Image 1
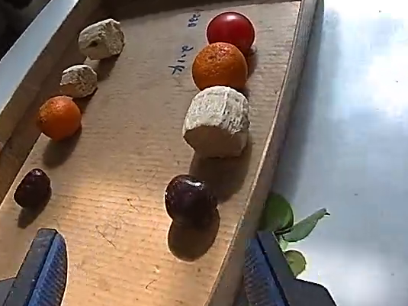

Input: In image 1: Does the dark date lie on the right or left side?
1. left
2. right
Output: 1.
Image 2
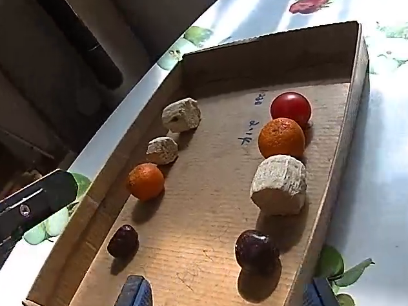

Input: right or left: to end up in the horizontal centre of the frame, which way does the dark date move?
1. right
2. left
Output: 1.
